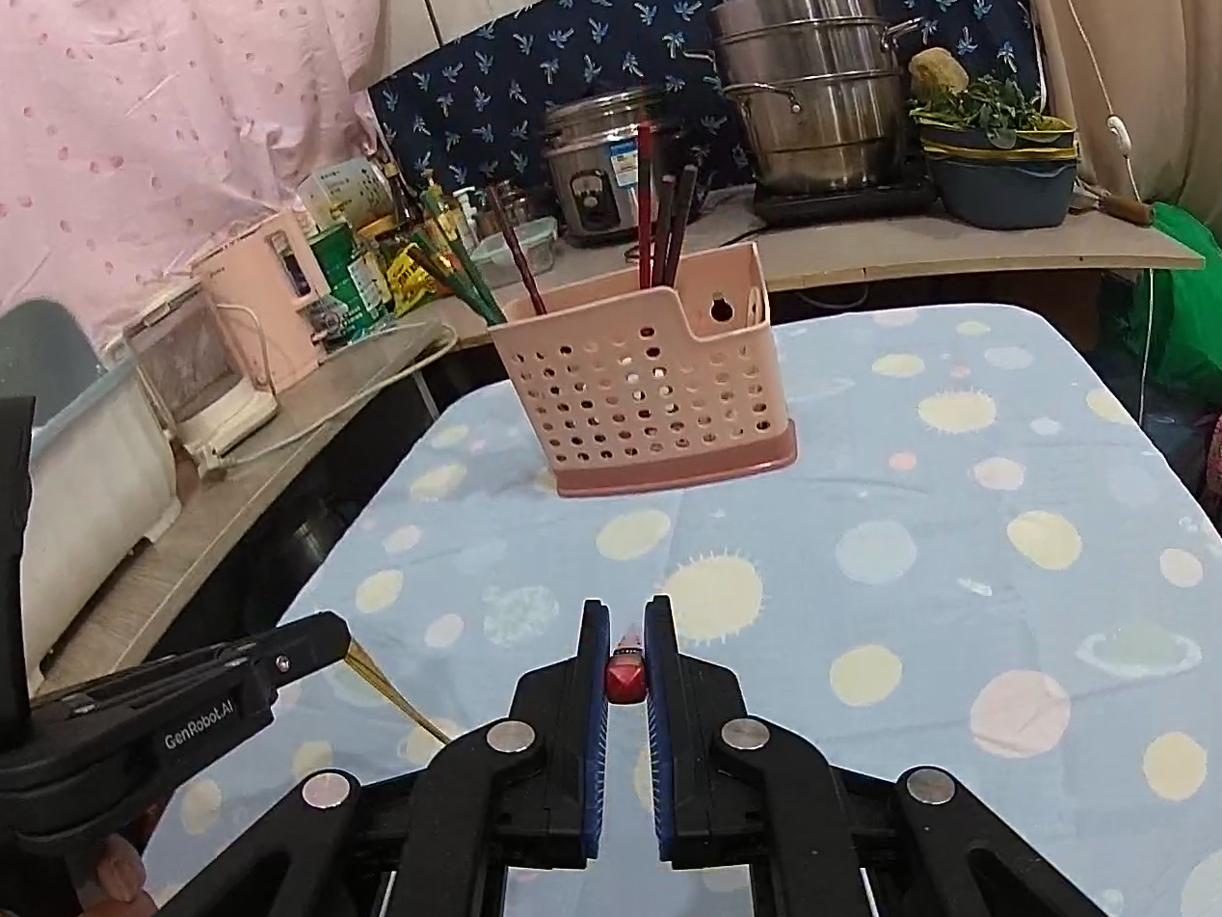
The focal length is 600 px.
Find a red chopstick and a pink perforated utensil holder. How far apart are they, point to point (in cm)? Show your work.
Red chopstick: pixel (644, 261), depth: about 34.2 cm
Pink perforated utensil holder: pixel (654, 388), depth: about 39.1 cm
Gap across the image: about 7.1 cm
Depth gap = 39.1 - 34.2 = 4.9 cm
Straight-line distance = sqrt(gap across the image^2 + depth gap^2) = sqrt(7.1^2 + 4.9^2) = 8.6 cm
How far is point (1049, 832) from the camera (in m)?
0.16
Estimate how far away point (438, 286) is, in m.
1.02
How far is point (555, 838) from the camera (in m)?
0.06
